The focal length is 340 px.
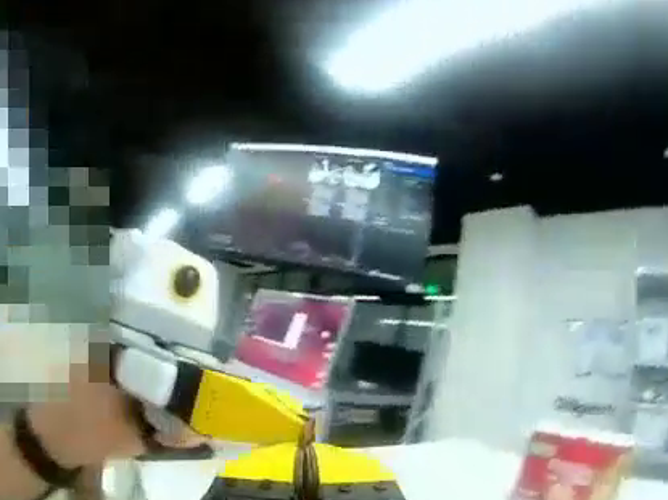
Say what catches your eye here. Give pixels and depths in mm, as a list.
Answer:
- red box [572,467]: 433 mm
- laptop [295,335]: 824 mm

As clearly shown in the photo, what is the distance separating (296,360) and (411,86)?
197.0 cm

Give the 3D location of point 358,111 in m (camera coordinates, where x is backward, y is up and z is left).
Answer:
(-2.398, 1.039, -0.193)

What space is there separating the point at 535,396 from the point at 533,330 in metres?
0.56

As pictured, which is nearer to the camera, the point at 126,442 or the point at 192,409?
the point at 192,409

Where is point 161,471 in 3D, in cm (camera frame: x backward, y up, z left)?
(-38.2, -33.1, 25.5)

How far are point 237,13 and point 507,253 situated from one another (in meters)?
2.79

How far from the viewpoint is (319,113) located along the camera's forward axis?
8.174ft

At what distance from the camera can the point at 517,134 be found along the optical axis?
2135 millimetres

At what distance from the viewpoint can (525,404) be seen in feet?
7.56

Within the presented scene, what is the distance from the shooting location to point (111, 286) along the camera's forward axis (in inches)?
6.92

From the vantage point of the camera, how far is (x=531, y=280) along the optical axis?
262.1 cm

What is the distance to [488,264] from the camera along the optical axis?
9.319 feet

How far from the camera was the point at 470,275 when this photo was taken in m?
2.94

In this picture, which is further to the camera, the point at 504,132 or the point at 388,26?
the point at 504,132

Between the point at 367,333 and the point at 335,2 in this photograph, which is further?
the point at 367,333

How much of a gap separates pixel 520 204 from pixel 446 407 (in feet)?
6.43

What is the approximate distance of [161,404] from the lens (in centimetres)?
12.8
